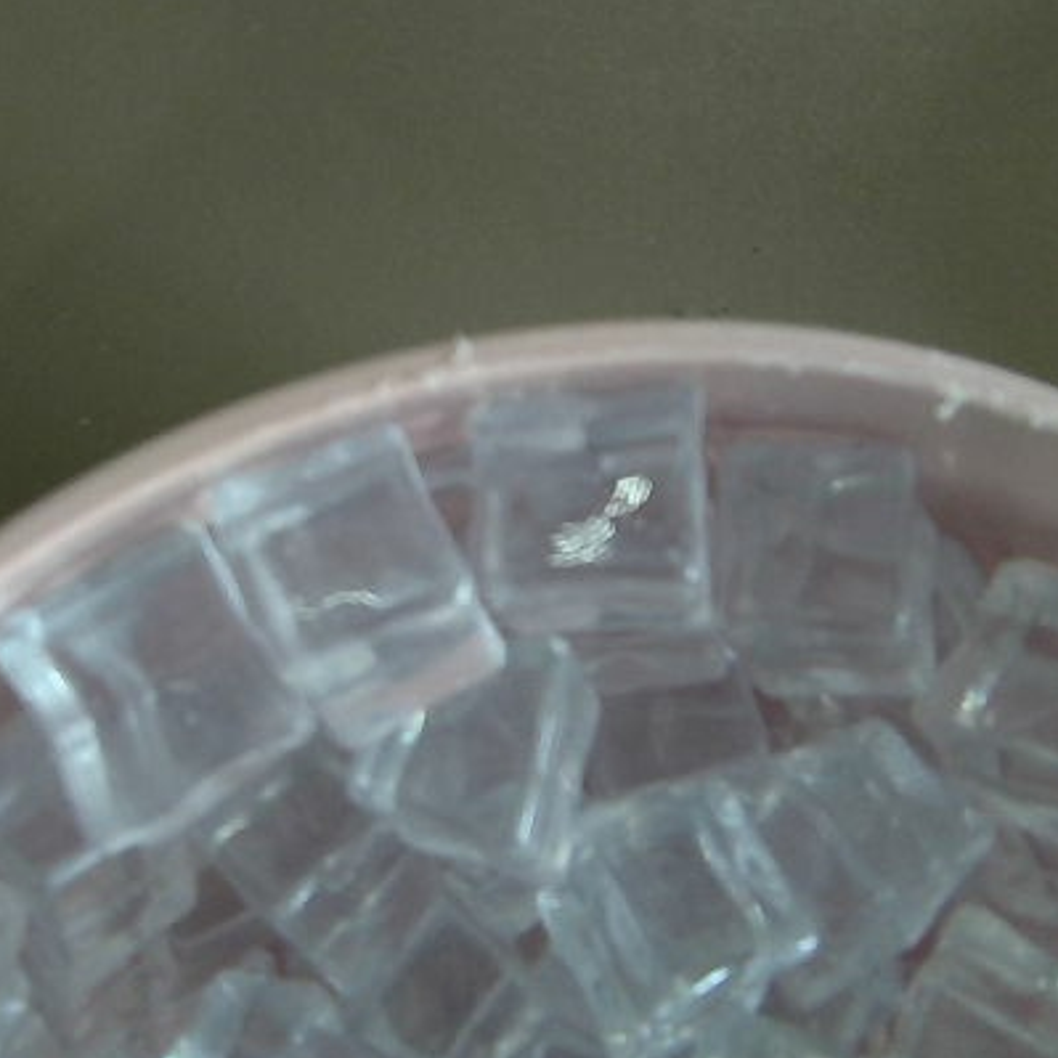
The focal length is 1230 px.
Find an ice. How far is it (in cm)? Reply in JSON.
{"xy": [351, 568], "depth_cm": 11.8}
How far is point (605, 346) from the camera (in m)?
0.102
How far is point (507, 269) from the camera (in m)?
0.201
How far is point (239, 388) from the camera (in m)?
0.197
